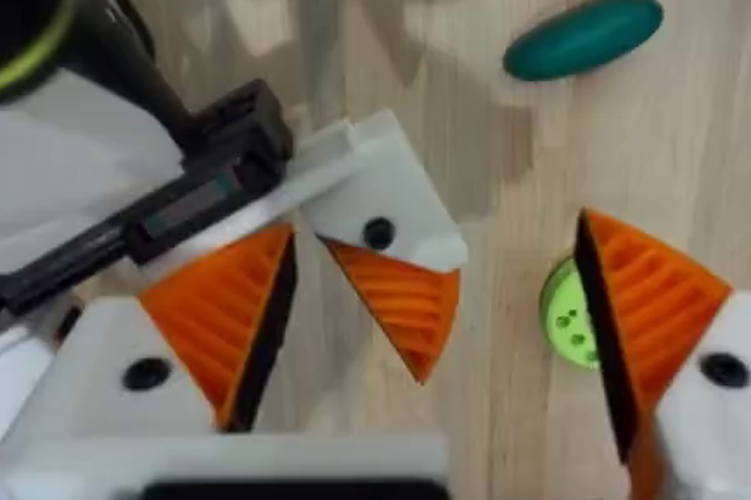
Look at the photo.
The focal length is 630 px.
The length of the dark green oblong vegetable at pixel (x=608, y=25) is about 8.9 cm.
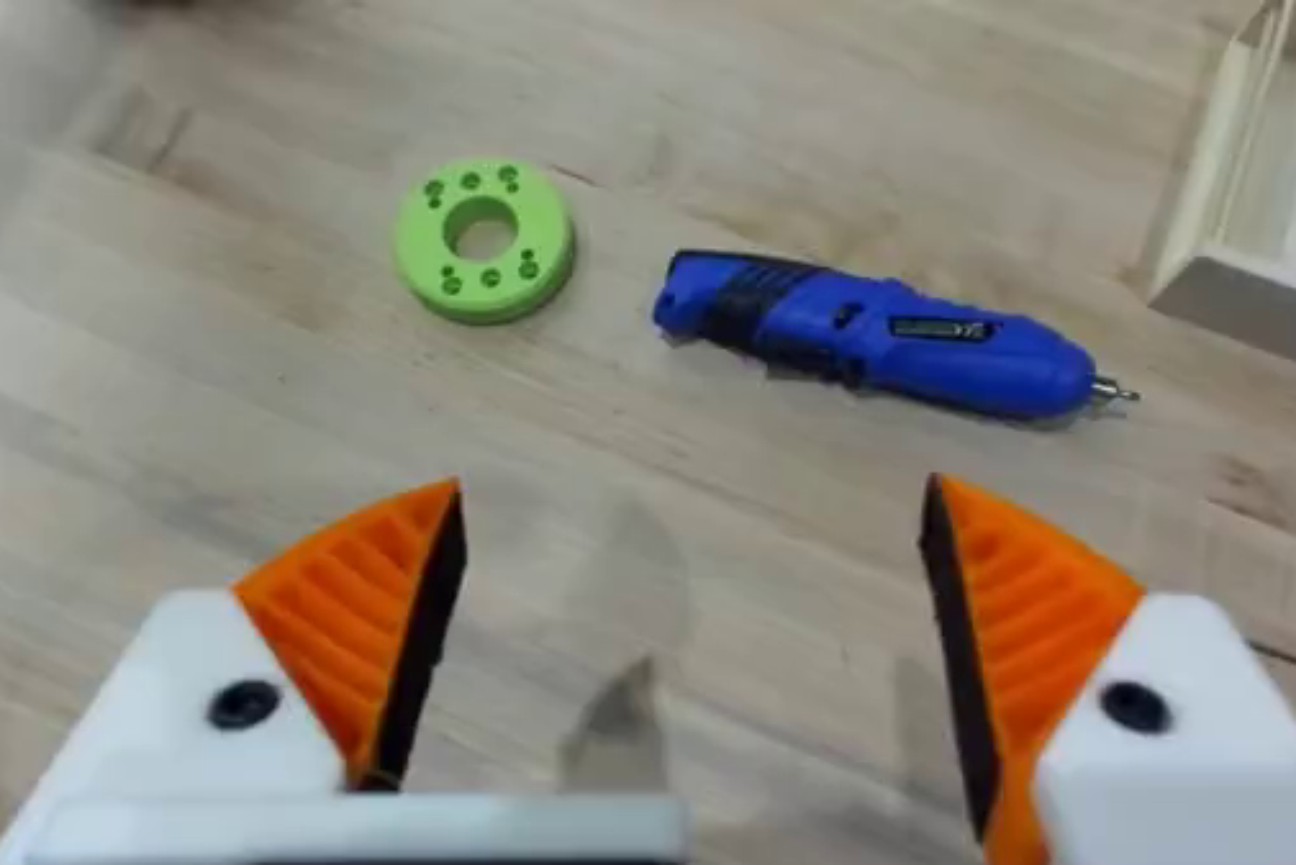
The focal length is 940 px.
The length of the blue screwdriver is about 22.1 cm.
